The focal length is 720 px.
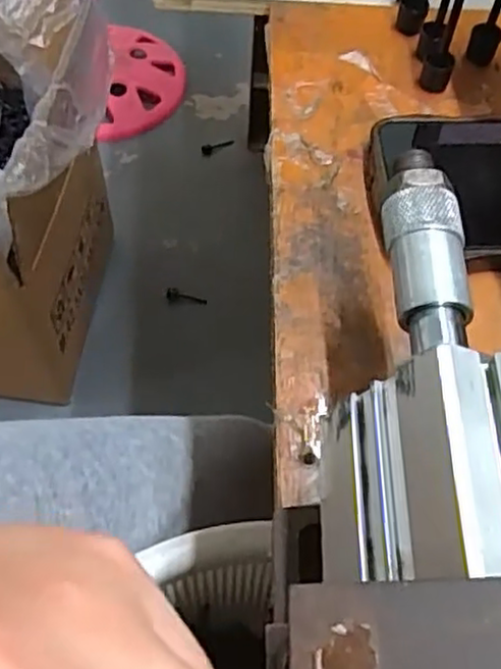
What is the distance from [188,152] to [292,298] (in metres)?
1.024

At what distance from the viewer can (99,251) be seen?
3.333 feet

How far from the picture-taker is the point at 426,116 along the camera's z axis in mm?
320

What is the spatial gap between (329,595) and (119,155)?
3.862 ft

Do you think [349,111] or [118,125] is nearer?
[349,111]

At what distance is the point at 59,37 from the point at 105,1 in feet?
2.391

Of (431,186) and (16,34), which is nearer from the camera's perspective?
(431,186)

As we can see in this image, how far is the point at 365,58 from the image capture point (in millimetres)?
350

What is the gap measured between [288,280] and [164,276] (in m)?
0.863

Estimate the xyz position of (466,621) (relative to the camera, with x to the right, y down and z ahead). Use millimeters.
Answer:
(39, 51, 133)

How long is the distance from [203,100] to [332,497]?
4.113 ft

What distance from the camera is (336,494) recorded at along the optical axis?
0.187 m

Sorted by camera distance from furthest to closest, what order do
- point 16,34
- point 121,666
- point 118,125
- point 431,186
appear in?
point 118,125 > point 16,34 > point 431,186 > point 121,666

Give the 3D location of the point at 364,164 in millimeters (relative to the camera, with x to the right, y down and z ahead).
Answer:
(51, -77, 316)

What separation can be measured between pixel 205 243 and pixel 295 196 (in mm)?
858

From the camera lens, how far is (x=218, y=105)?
1326 millimetres

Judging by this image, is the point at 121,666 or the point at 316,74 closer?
the point at 121,666

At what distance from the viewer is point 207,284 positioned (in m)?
1.120

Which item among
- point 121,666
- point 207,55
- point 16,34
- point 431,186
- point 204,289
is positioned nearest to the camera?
point 121,666

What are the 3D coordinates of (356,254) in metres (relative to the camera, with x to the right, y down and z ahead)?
(0.044, -0.034, 0.294)

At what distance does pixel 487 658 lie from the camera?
13.0 centimetres

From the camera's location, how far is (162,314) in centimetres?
112.0

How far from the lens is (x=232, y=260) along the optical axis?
3.731 feet
